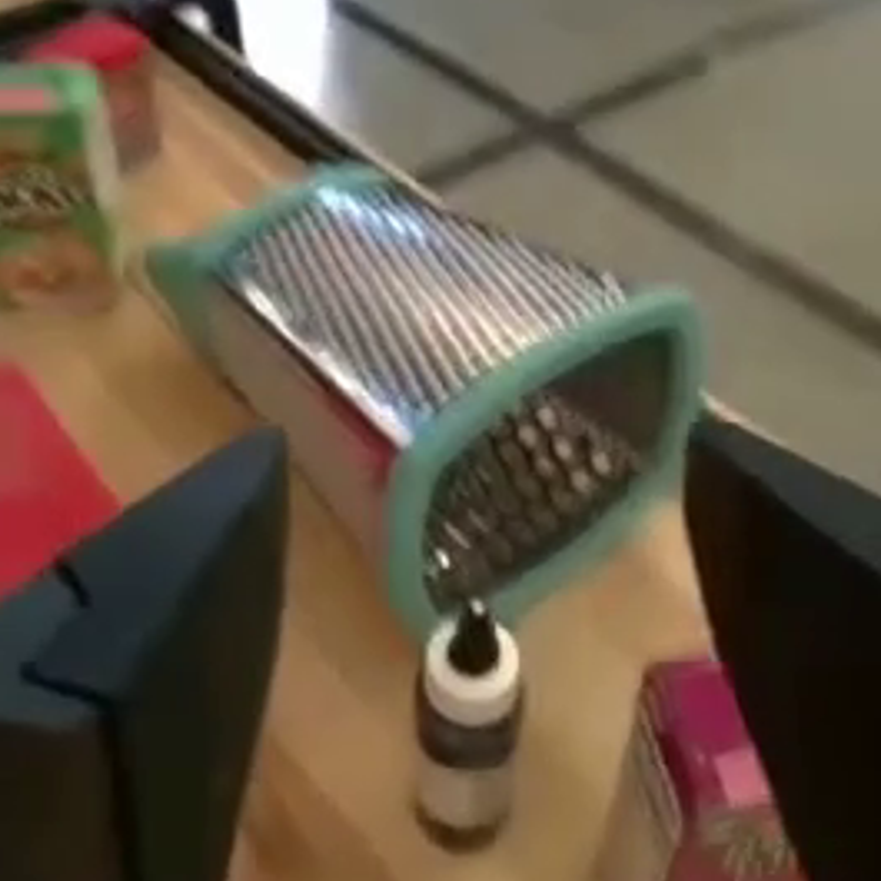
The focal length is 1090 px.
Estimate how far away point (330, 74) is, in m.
2.495
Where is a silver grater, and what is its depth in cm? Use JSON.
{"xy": [470, 374], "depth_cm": 36.9}
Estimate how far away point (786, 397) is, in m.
1.745
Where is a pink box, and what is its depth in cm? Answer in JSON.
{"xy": [693, 849], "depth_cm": 27.2}
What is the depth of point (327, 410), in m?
0.403
